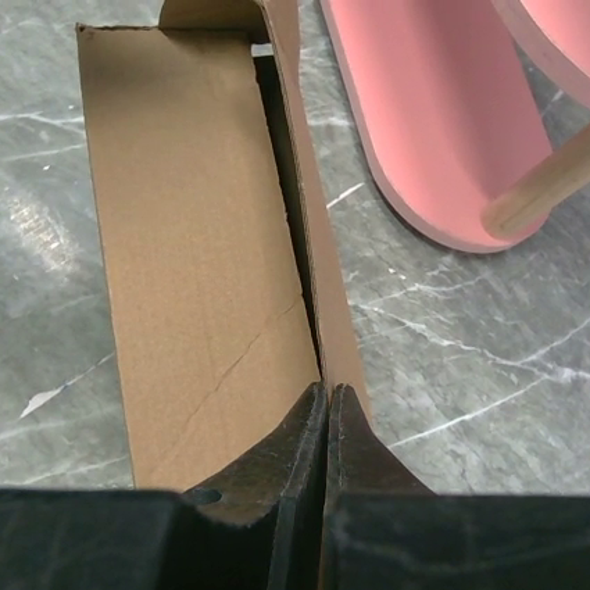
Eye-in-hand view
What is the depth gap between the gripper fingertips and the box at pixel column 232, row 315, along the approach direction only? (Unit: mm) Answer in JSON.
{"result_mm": 35}
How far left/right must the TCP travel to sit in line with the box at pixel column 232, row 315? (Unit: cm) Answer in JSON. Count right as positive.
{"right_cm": -3.3}
